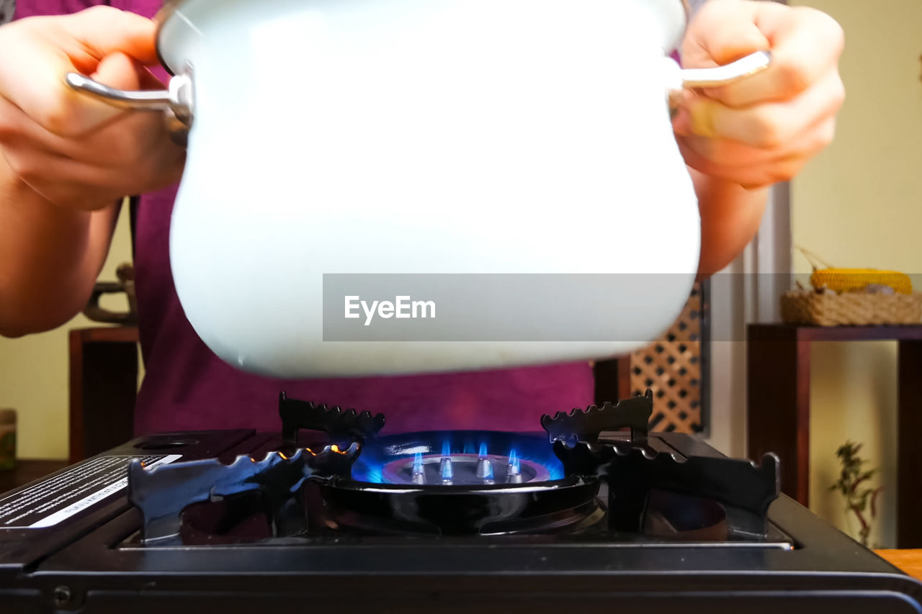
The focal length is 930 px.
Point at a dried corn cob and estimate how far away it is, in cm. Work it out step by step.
Position in the image: (859, 279)
Opposite edges: (809, 278), (911, 281)
Apparent span = sqrt((911 - 809)^2 + (281 - 278)^2) = 102 px
True span ≈ 16.0 cm
Distance = focal length * true span / apparent span = 930 * 16.0 / 102 = 145.9 cm
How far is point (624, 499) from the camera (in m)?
0.47
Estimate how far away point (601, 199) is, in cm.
38.0
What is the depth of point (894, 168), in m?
1.73
